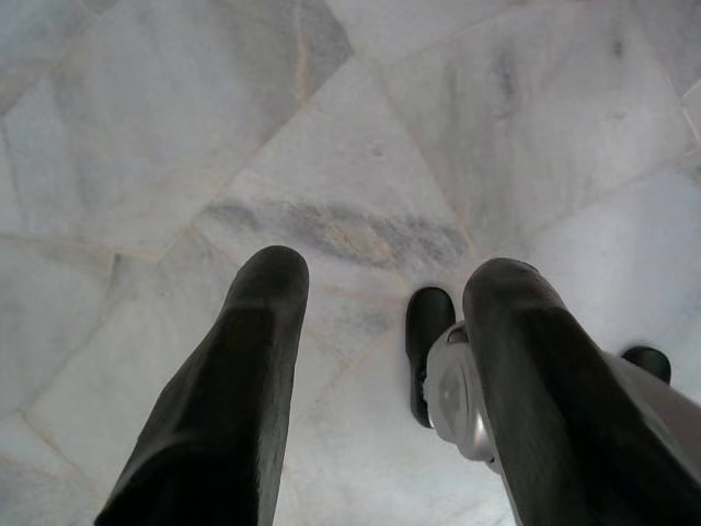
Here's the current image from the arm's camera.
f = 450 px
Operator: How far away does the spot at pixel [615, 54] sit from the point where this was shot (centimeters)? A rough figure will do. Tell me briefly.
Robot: 66 cm.
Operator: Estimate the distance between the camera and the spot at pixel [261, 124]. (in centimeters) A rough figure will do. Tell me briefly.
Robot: Maybe 67 cm.
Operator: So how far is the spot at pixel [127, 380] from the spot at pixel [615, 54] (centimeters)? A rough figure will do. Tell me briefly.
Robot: Around 88 cm, point to point.
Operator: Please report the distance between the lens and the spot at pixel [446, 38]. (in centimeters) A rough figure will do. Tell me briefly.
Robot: 66 cm from the camera.
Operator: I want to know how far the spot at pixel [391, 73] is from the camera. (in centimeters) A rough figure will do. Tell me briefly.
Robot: It's about 66 cm away.
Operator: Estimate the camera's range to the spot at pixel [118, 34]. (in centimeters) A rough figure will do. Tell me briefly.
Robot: 68 cm from the camera.
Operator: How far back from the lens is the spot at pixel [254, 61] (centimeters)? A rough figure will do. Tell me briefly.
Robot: It's about 67 cm away.
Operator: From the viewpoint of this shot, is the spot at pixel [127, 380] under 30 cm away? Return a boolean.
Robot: false
